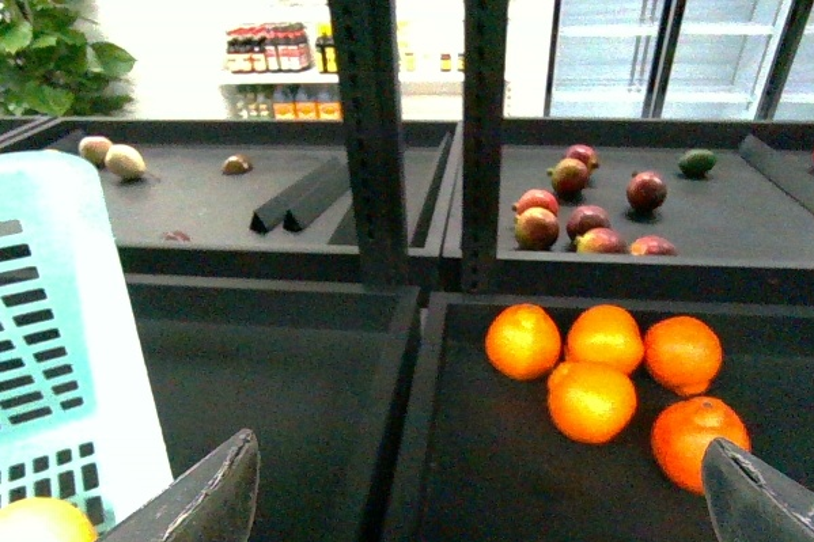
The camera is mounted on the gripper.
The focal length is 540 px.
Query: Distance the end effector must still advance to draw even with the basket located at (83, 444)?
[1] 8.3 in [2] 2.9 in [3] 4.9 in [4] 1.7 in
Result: 1
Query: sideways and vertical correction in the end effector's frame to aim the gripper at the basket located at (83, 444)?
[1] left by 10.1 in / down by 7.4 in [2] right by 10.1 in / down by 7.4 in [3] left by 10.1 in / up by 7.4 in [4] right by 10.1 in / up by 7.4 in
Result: 1
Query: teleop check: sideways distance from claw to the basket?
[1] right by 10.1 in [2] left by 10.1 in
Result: 2
